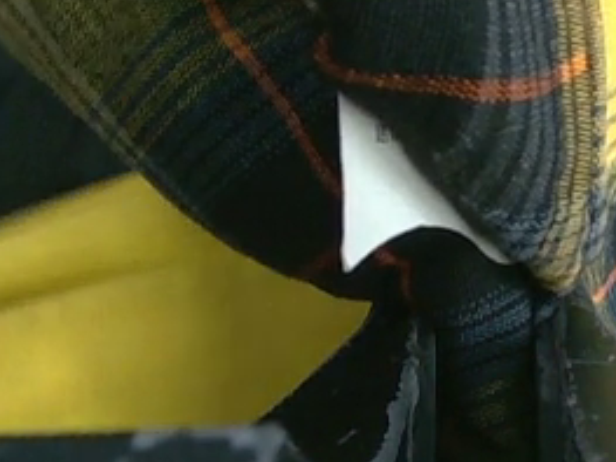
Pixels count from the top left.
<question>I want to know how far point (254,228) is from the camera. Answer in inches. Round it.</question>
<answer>5in.</answer>
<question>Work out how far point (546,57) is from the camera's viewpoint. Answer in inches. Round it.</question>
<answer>4in.</answer>
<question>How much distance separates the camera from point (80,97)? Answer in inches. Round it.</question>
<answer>5in.</answer>
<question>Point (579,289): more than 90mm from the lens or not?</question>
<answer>Yes.</answer>
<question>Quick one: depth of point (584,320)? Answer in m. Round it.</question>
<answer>0.11m.</answer>
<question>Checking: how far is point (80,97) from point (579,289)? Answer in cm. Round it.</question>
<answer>7cm.</answer>
